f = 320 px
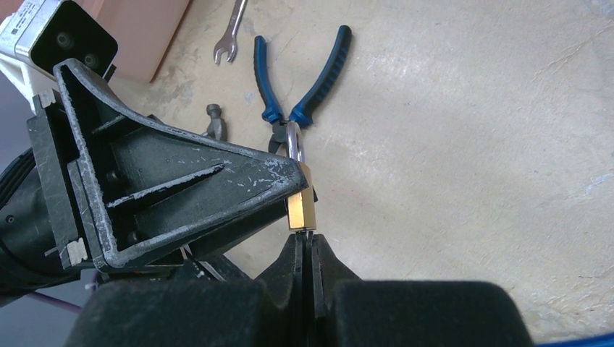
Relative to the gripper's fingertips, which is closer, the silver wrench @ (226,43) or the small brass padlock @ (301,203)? The small brass padlock
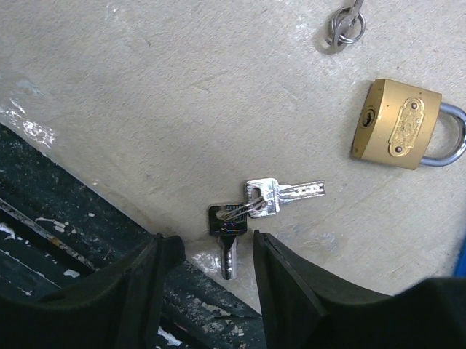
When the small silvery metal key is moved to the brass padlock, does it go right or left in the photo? Right
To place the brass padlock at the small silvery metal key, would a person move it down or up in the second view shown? Down
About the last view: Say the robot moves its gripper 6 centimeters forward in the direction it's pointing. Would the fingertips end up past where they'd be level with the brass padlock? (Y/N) Y
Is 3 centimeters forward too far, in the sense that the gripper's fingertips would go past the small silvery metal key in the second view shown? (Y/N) Y
